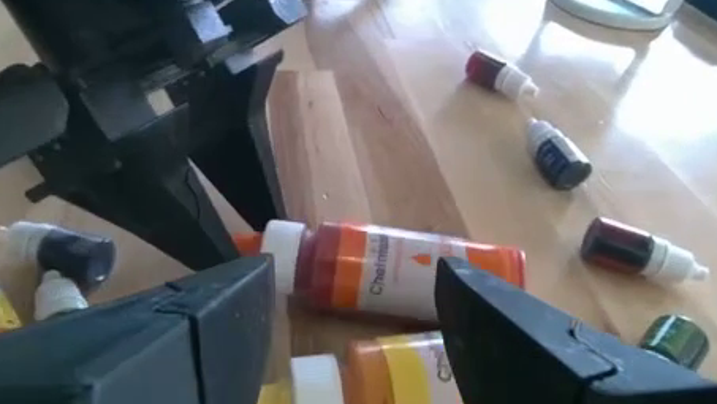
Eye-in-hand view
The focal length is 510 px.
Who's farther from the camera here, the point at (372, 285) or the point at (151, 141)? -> the point at (372, 285)
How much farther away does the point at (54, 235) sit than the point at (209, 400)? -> 127 millimetres
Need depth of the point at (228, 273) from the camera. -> 89 millimetres
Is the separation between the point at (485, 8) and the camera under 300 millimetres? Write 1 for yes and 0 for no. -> 0
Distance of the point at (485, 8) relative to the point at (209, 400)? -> 447 millimetres
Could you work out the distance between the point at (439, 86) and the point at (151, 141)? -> 230 millimetres
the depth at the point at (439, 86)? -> 341 millimetres
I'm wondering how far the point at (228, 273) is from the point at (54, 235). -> 138 millimetres
